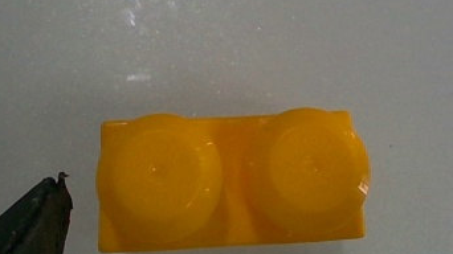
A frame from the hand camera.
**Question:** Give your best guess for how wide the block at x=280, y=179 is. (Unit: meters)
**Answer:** 0.029

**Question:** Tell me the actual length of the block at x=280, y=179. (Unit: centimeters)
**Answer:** 5.8

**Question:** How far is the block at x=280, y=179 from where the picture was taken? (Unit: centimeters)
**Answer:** 11.2

